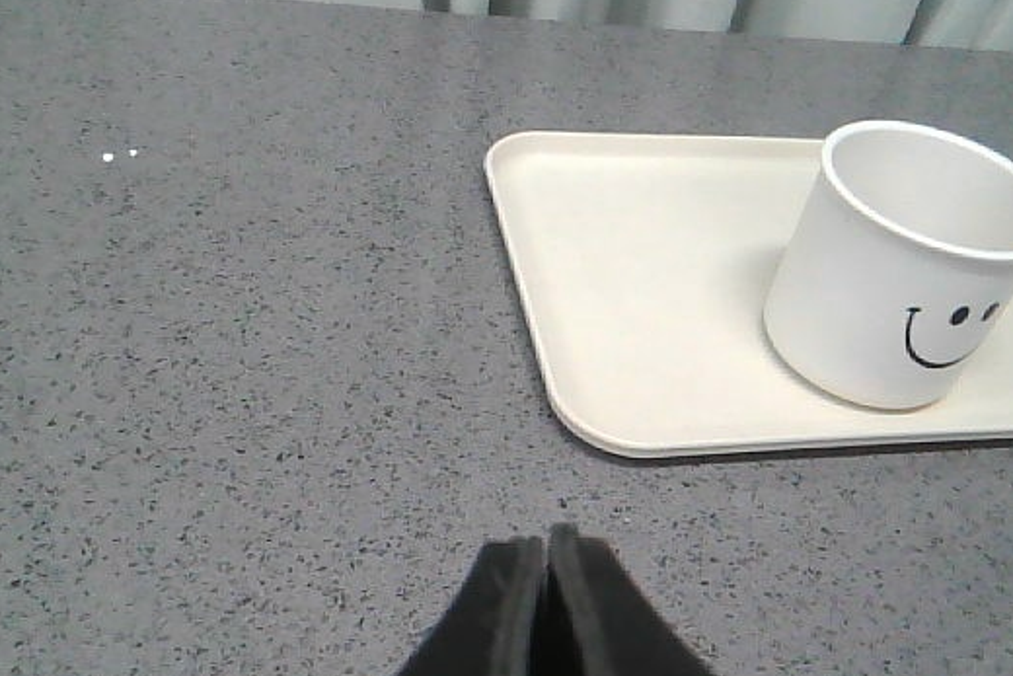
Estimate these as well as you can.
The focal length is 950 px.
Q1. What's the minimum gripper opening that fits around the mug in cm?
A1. 8.1

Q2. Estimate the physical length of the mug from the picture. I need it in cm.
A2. 11.6

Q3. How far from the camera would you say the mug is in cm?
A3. 34.4

